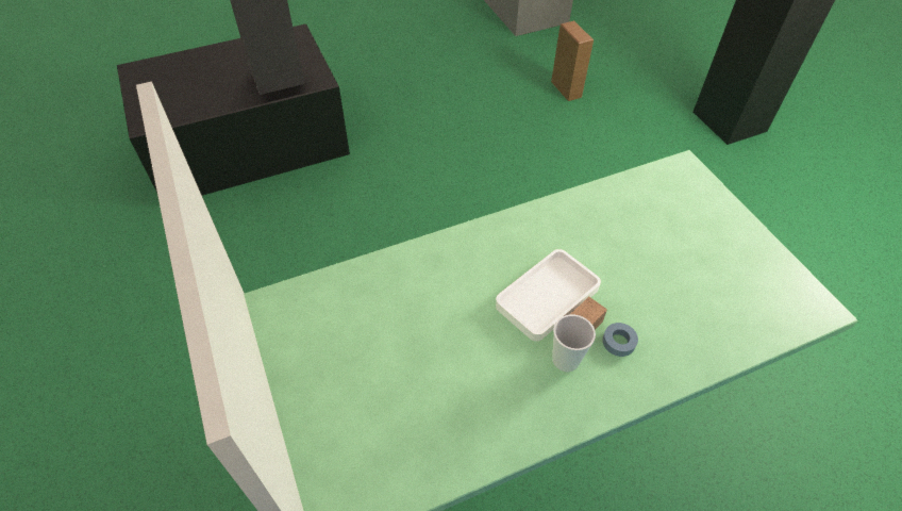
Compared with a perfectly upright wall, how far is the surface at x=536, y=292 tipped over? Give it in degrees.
90 deg
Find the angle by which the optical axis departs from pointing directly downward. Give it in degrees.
39 deg
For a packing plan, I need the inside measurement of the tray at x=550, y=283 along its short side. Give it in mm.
105 millimeters
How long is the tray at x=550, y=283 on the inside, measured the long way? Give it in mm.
180 millimeters
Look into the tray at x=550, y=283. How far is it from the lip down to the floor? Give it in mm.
19 millimeters
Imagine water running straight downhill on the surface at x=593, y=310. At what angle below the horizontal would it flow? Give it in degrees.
0 deg
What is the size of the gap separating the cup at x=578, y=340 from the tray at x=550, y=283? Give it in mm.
31 millimeters
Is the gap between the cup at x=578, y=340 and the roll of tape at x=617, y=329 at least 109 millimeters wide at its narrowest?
nope
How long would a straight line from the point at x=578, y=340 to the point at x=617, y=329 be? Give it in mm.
90 millimeters
